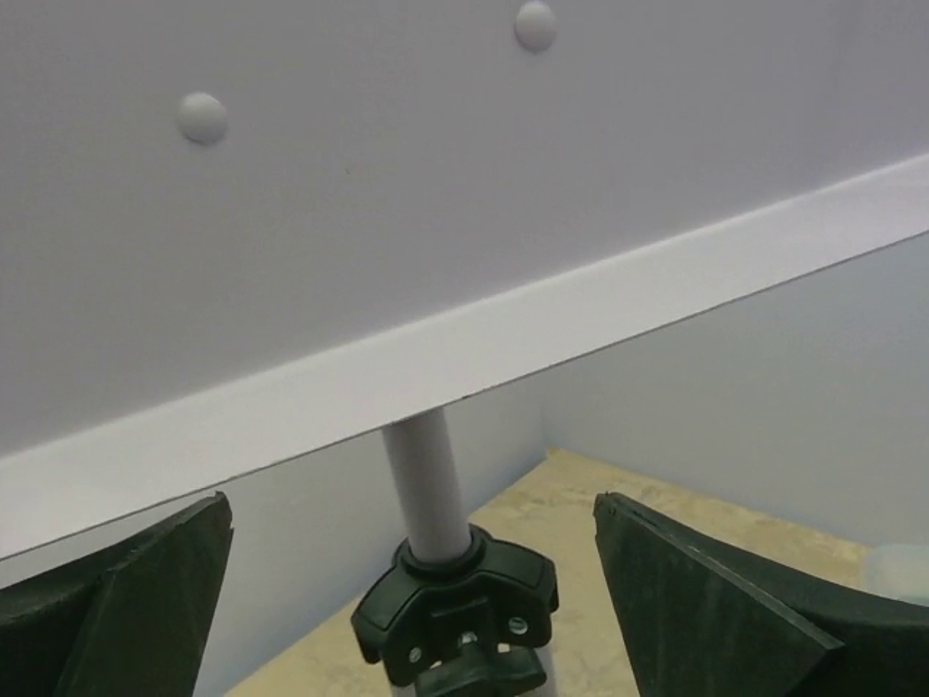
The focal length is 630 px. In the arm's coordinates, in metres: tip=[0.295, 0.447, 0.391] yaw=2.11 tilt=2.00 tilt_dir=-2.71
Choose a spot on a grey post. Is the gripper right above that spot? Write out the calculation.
Grey post: pixel (426, 479)
Going straight down, the gripper lands at: (410, 511)
Gap right in the image ~ 0.003 m
Gap up in the image ~ 0.019 m
Image right, in the arm's axes = (cos(yaw), sin(yaw)) = (cos(2.11), sin(2.11)) = (-0.513, 0.858)
Image up, in the arm's axes = (-sin(yaw), cos(yaw)) = (-0.858, -0.513)
Move = gap right * image right + gap up * image up = 0.003 * (-0.513, 0.858) + 0.019 * (-0.858, -0.513) = (-0.018, -0.007) m
Goal = tip + move = (0.295, 0.447) + (-0.018, -0.007) = (0.277, 0.440) m
Distance to move = sqrt((-0.018)**2 + (-0.007)**2) = 0.019 m
Lined up (within 0.02 m)? 0.019 < 0.02, so yes
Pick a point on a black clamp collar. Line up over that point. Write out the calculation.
Black clamp collar: pixel (462, 610)
Going straight down, the gripper lands at: (410, 511)
Gap right in the image ~ 0.004 m
Gap up in the image ~ 0.017 m (as if seen from straight overhead; perspective puts the point's pixel below the landing spot)
Image right, in the arm's axes = (cos(yaw), sin(yaw)) = (cos(2.11), sin(2.11)) = (-0.513, 0.858)
Image up, in the arm's axes = (-sin(yaw), cos(yaw)) = (-0.858, -0.513)
Move = gap right * image right + gap up * image up = 0.004 * (-0.513, 0.858) + 0.017 * (-0.858, -0.513) = (-0.017, -0.005) m
Goal = tip + move = (0.295, 0.447) + (-0.017, -0.005) = (0.278, 0.442) m
Distance to move = sqrt((-0.017)**2 + (-0.005)**2) = 0.018 m
Lined up to begin with (within 0.02 m)? 0.018 < 0.02, so yes
